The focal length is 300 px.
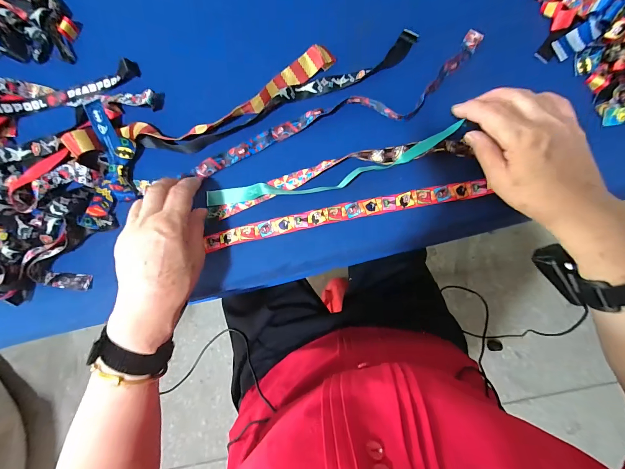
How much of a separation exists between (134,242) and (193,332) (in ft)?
2.90

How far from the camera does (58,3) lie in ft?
1.31

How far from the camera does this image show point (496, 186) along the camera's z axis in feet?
1.02

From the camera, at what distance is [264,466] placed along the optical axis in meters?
0.21

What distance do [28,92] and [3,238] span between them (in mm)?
191

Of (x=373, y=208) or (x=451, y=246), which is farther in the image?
(x=451, y=246)

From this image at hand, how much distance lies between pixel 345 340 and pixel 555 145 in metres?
0.33

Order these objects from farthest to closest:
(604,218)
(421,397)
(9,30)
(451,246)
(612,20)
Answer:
(451,246) → (9,30) → (612,20) → (604,218) → (421,397)

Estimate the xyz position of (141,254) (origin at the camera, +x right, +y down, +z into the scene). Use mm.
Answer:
(-159, 18, 282)

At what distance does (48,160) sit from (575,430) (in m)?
1.46

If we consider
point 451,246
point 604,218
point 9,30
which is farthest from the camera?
point 451,246

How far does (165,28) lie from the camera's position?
1.381 feet

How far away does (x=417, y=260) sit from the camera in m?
0.62

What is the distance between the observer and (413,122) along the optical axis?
0.38m

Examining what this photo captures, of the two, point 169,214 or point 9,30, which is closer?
point 169,214

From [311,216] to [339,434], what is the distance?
0.729 ft

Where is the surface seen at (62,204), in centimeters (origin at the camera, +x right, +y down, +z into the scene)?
(-28.1, -3.4, 34.0)

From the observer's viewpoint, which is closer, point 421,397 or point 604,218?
point 421,397

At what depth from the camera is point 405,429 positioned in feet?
0.71

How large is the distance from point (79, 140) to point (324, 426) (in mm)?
388

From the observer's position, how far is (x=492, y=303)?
3.493 feet

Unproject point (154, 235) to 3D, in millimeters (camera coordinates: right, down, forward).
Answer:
(-147, 1, 282)

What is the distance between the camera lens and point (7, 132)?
0.38 m
